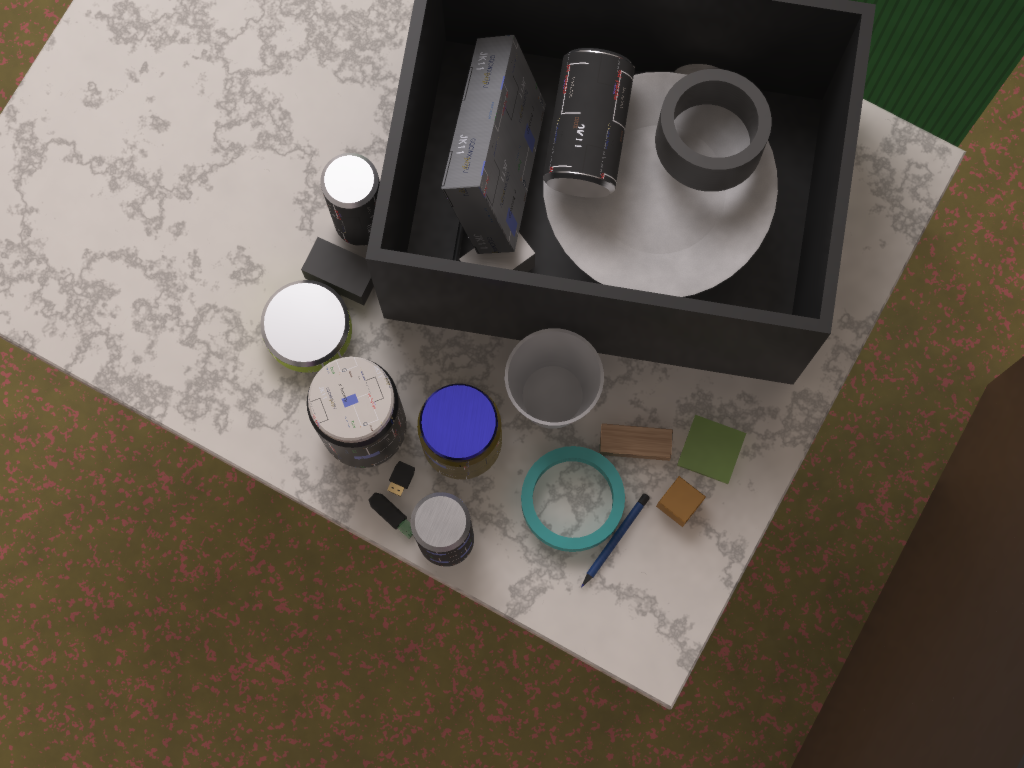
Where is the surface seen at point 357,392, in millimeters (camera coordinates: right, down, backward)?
(-136, 7, -1642)

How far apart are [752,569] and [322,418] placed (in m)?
0.98

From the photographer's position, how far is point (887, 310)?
2.53 metres

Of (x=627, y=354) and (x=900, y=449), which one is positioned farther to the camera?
(x=900, y=449)

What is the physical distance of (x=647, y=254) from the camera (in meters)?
1.72

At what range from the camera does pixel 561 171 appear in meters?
1.65

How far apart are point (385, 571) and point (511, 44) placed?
92.9 centimetres

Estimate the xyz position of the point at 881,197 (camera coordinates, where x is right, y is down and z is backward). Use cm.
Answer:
(36.2, -18.3, -182.5)

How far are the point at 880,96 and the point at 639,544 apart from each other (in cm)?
73.1

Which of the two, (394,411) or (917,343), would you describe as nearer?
(394,411)

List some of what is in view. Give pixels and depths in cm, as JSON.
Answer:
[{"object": "cup", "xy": [554, 377], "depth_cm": 178.6}]

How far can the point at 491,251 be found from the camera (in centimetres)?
173.9

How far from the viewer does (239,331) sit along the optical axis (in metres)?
1.80

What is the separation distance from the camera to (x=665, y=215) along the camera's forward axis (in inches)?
67.73

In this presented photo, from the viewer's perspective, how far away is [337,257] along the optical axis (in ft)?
5.84

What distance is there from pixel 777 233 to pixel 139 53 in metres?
0.66

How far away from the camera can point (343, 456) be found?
171.4 cm
